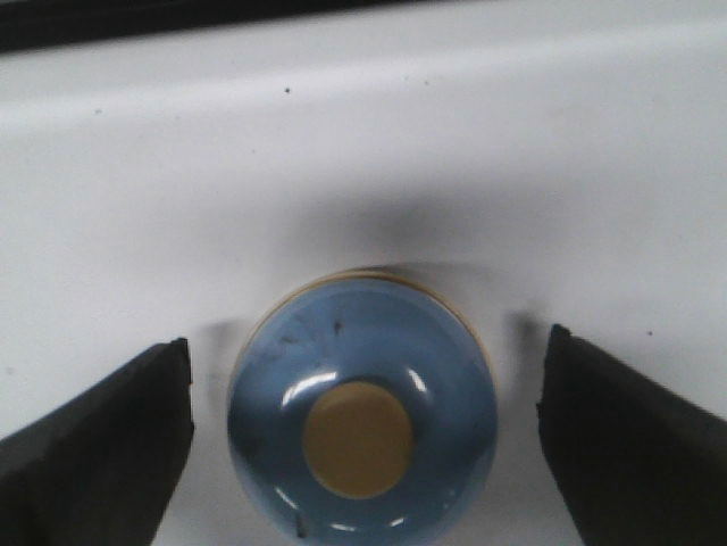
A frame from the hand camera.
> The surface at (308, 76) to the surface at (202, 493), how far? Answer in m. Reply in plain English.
Measured in 3D, the distance from the surface at (308, 76) to the surface at (202, 493) is 0.112 m.
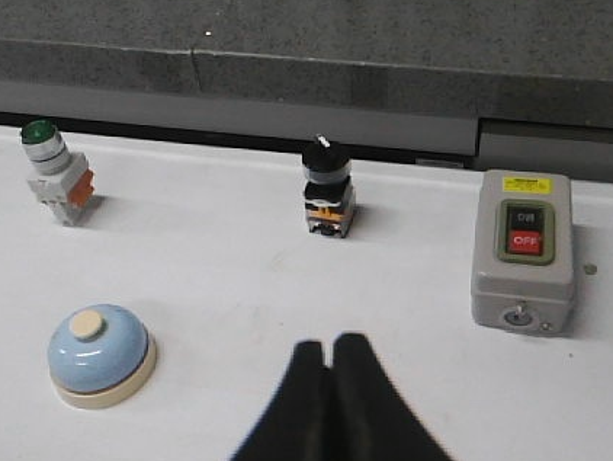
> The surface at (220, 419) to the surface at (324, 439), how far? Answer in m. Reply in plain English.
Measured in 3D, the distance from the surface at (220, 419) to the surface at (324, 439) is 0.360 m.
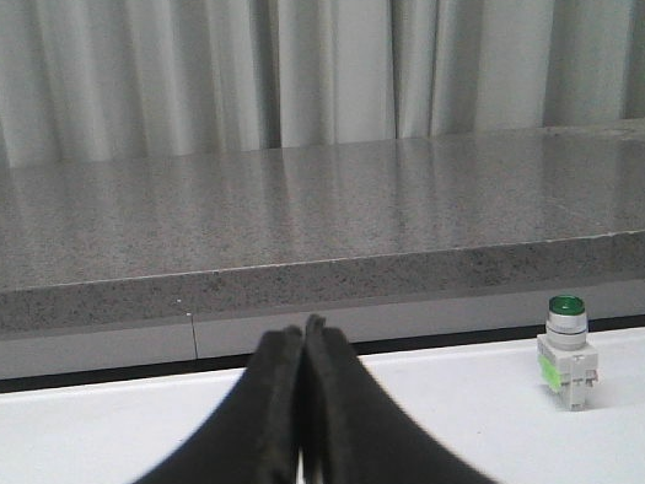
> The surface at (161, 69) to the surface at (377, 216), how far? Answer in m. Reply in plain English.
Measured in 3D, the distance from the surface at (161, 69) to the surface at (377, 216) is 0.626 m.
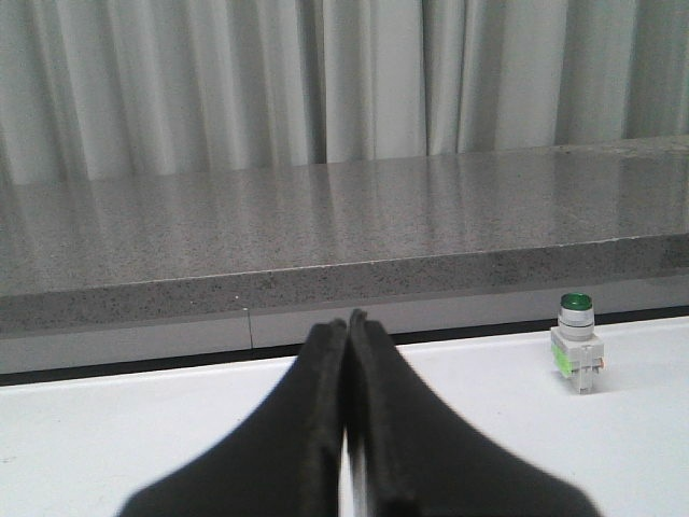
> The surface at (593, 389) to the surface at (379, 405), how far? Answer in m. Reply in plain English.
Measured in 3D, the distance from the surface at (593, 389) to the surface at (379, 405) is 0.441 m.
